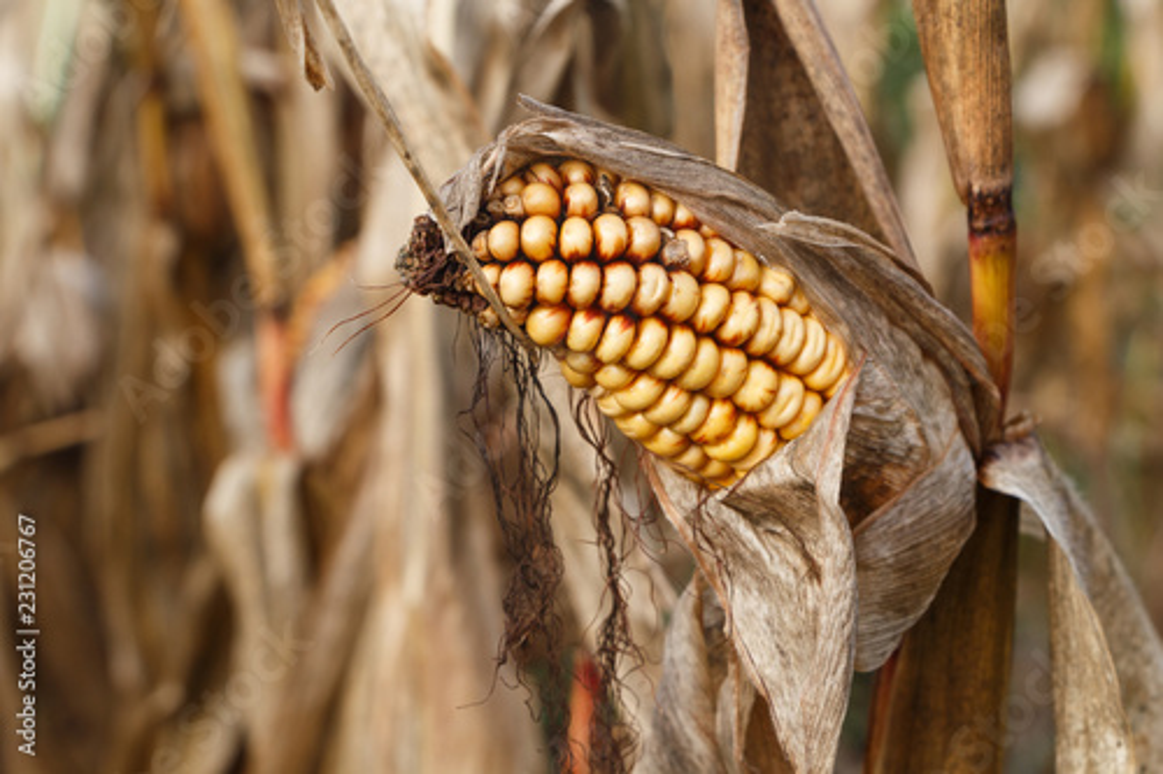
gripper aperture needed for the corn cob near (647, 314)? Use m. around 0.043 meters
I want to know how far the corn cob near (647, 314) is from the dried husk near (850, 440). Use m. around 0.060 meters
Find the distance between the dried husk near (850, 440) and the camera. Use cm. around 34.2 centimeters
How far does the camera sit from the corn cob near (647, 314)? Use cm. around 31.4 centimeters
